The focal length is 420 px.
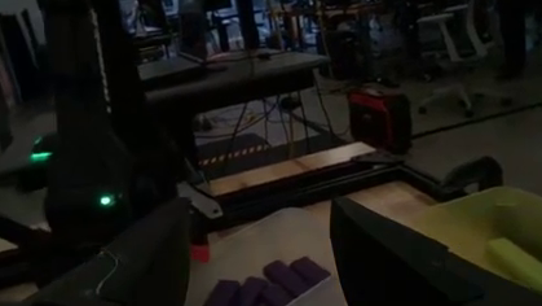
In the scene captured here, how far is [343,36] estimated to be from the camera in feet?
14.903

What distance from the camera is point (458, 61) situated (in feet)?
11.104

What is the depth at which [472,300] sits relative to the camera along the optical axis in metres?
0.062

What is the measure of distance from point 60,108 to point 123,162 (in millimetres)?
65

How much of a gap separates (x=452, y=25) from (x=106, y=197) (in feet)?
11.841

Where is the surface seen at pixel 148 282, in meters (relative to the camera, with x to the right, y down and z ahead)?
(-0.020, 0.021, 0.066)

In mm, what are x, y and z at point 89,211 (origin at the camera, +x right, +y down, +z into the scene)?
(-129, 42, 288)

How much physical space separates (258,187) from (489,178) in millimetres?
324

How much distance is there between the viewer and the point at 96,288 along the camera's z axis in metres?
0.060

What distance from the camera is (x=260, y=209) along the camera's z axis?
61.0 centimetres

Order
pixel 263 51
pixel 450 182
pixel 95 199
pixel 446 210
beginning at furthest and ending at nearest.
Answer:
pixel 263 51 > pixel 450 182 > pixel 446 210 > pixel 95 199

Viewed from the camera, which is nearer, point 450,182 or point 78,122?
point 78,122

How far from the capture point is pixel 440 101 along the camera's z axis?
12.168 feet

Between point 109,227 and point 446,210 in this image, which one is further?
point 446,210

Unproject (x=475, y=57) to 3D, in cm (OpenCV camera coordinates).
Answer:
(151.2, -71.4, 329.8)

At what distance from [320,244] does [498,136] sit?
2768 millimetres

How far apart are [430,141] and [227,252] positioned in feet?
8.909

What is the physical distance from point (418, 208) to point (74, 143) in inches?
17.89

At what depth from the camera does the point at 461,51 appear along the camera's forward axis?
3.379m

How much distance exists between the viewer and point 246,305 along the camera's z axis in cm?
42.9

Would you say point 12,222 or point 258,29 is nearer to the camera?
point 12,222

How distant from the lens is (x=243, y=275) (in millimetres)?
486

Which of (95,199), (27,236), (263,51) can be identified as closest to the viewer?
(95,199)
